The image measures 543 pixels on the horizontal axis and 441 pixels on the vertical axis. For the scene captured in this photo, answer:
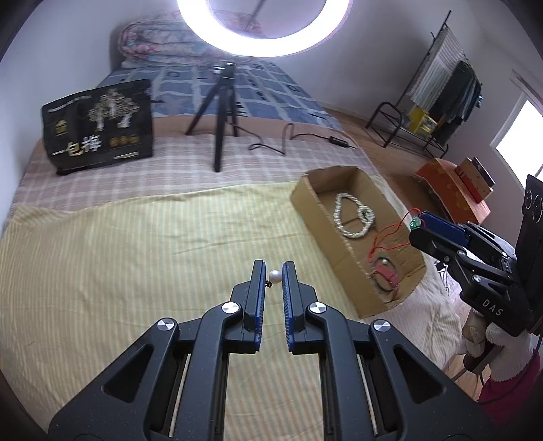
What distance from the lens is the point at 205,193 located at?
32.9 cm

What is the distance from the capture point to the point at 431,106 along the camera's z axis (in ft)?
4.94

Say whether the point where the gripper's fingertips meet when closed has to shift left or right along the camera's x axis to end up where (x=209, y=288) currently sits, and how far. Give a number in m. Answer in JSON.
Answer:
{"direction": "left", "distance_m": 0.078}

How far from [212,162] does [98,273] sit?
0.29m

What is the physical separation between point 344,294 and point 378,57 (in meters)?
2.12

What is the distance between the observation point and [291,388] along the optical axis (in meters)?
0.19

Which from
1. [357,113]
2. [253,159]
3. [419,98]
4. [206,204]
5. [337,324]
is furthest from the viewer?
[357,113]

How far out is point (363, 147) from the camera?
1.50 meters

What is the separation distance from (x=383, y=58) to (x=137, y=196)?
2.22 m

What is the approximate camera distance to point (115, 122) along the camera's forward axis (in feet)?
0.85

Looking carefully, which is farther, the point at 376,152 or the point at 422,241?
the point at 376,152

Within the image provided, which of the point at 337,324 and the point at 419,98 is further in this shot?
the point at 419,98

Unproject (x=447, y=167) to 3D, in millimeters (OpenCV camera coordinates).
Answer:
(1499, -405, 1289)

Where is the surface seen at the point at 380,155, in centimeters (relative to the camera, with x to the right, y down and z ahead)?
(90.4, -49.2, 152.6)

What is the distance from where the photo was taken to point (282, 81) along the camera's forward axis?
3.145 feet

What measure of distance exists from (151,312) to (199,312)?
2.38 inches

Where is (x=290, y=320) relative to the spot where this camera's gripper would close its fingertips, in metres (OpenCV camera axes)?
(0.007, 0.007, -0.056)

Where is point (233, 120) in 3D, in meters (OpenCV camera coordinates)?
(-0.083, -0.202, 0.417)

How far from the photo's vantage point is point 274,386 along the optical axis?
0.19m

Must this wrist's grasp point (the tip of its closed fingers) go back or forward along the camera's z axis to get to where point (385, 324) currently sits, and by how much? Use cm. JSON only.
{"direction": "back", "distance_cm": 6.7}

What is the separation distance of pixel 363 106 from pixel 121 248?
233.0cm

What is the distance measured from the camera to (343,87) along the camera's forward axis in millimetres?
1634

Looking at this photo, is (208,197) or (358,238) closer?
(208,197)

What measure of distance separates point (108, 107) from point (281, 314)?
0.42m

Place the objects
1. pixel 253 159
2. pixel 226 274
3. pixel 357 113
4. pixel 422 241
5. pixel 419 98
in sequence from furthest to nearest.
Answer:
pixel 357 113, pixel 419 98, pixel 253 159, pixel 226 274, pixel 422 241

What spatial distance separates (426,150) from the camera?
243.8 centimetres

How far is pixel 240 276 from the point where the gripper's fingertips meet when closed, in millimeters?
151
